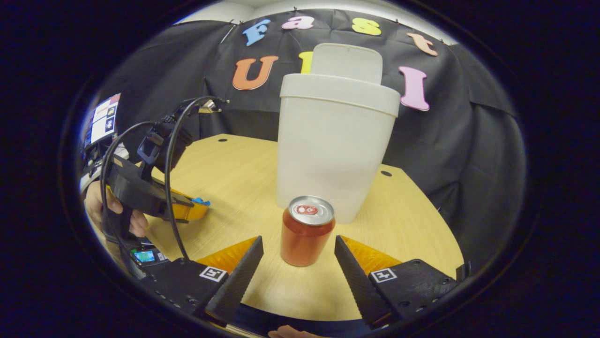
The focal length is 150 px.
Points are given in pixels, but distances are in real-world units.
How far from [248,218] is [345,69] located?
18.82 inches

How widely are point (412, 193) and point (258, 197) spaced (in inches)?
20.82

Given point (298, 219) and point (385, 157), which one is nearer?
point (298, 219)

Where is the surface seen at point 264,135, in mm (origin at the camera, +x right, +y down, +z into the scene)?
(-226, -264, 854)

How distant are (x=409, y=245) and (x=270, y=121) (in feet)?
2.886

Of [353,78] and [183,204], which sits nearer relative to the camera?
[183,204]

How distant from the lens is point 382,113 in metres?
0.182

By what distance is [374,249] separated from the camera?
10.6 centimetres

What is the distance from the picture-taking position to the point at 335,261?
0.665 ft

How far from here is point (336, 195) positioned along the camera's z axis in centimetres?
27.4

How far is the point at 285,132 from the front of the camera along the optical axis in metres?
0.244

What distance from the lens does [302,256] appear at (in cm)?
16.9

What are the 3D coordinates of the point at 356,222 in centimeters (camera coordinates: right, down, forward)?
(11.7, 11.8, 29.7)

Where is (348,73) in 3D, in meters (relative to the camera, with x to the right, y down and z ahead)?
(0.124, -0.307, 0.301)

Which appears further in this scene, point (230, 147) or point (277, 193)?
point (230, 147)

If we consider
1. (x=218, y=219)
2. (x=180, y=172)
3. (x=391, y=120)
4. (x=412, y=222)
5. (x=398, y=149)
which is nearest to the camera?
(x=391, y=120)

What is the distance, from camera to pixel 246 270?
87mm

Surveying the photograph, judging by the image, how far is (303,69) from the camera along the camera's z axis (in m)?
0.637

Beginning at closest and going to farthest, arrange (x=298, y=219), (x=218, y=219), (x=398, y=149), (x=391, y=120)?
(x=298, y=219) → (x=391, y=120) → (x=218, y=219) → (x=398, y=149)

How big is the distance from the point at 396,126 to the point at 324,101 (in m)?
0.631

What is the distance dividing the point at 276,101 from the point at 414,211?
865 millimetres

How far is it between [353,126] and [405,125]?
633 mm

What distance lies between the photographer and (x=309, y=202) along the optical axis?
177mm
